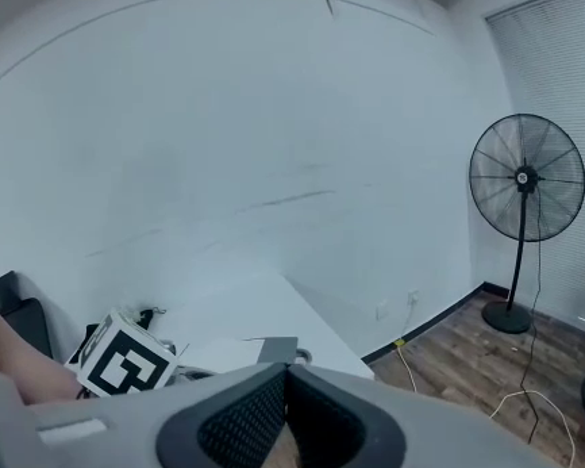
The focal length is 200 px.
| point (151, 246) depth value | 27.0 in |
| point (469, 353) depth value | 37.6 in |
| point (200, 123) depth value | 27.7 in |
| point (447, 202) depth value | 45.9 in |
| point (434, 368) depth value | 37.3 in |
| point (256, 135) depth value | 30.4 in |
